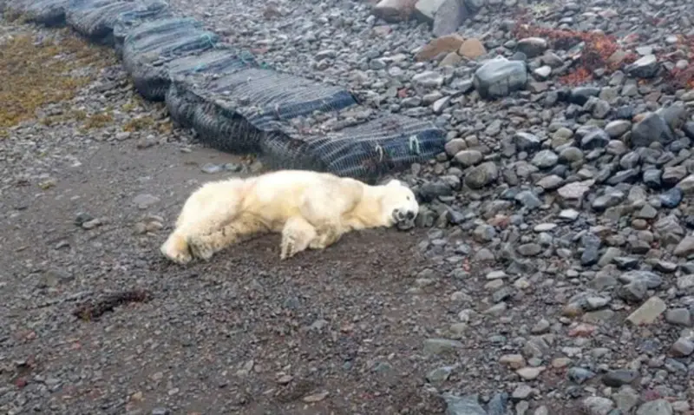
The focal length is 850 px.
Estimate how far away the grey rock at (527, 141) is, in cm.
746.9
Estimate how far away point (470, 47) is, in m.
10.242
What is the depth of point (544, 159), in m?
7.180
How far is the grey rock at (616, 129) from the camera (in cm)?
722.3
